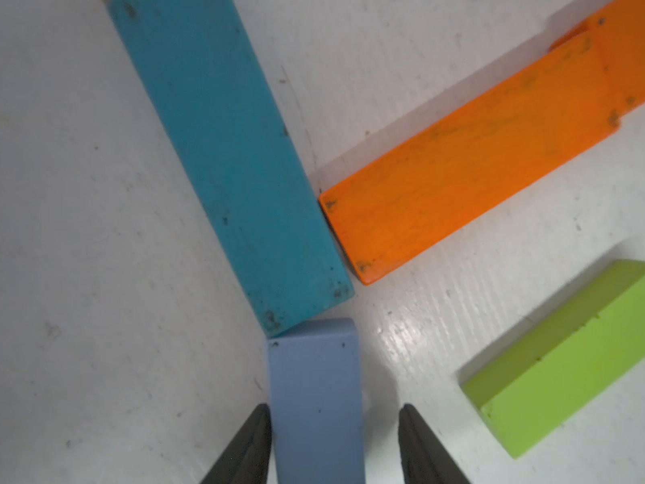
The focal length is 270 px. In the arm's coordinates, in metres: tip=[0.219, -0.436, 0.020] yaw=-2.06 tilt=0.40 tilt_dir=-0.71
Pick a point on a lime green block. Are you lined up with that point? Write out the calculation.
Lime green block: at (623, 315)
Going straight down, the gripper lands at: (321, 411)
Offset right in the picture ≈ 0.099 m
Offset up in the picture ≈ 0.033 m
Picture right, in the arm's axes = (cos(yaw), sin(yaw)) = (cos(-2.06), sin(-2.06)) = (-0.470, -0.883)
Picture up, in the arm's axes = (-sin(yaw), cos(yaw)) = (0.883, -0.470)
Move = offset right × picture right + offset up × picture up = 0.099 × (-0.470, -0.883) + 0.033 × (0.883, -0.470) = (-0.017, -0.103) m
Target = tip + move = (0.219, -0.436) + (-0.017, -0.103) = (0.202, -0.539) m
Distance to move = √((-0.017)² + (-0.103)²) = 0.104 m
Lined up (within 0.02 m)? 0.104 ≥ 0.02, so no
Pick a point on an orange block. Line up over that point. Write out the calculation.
Orange block: at (556, 108)
Going straight down, the gripper lands at: (321, 411)
Offset right in the picture ≈ 0.067 m
Offset up in the picture ≈ 0.091 m
Picture right, in the arm's axes = (cos(yaw), sin(yaw)) = (cos(-2.06), sin(-2.06)) = (-0.470, -0.883)
Picture up, in the arm's axes = (-sin(yaw), cos(yaw)) = (0.883, -0.470)
Move = offset right × picture right + offset up × picture up = 0.067 × (-0.470, -0.883) + 0.091 × (0.883, -0.470) = (0.049, -0.102) m
Target = tip + move = (0.219, -0.436) + (0.049, -0.102) = (0.268, -0.538) m
Distance to move = √(0.049² + (-0.102)²) = 0.113 m
Lined up before the move (within 0.02 m)? 0.113 ≥ 0.02, so no
